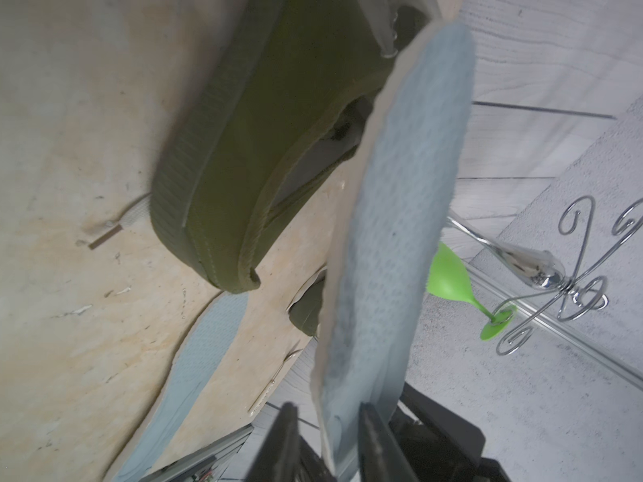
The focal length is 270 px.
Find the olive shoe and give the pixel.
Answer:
[241, 137]

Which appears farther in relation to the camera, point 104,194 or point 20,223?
point 104,194

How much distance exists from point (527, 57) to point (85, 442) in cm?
66.5

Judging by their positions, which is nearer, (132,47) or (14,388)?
(132,47)

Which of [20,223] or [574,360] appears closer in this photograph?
[20,223]

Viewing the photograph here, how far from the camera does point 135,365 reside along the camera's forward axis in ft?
0.72

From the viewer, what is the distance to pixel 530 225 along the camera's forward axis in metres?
0.84

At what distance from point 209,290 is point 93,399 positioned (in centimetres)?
11.1

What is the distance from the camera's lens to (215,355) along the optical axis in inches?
13.01

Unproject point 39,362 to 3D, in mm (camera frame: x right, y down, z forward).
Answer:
(-158, 63, 146)

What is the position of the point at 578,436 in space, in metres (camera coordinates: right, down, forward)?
(0.713, 0.508, 0.739)

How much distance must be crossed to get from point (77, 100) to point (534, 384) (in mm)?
1101

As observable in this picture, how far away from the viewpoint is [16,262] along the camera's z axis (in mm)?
114

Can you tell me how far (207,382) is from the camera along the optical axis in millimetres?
353

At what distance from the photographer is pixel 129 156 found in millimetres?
131

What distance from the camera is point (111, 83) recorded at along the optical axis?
0.11 m

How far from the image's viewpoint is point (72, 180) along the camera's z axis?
0.382 ft

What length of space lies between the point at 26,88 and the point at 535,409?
113.0cm
